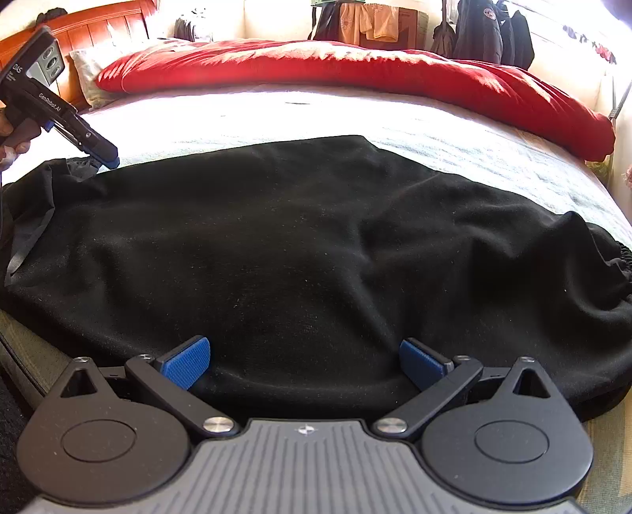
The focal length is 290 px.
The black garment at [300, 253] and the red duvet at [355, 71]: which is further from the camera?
the red duvet

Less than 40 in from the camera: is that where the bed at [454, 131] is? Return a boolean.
true

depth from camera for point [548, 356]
4.9 in

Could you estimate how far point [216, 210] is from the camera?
8.9 in

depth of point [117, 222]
8.7 in

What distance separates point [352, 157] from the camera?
10.3 in

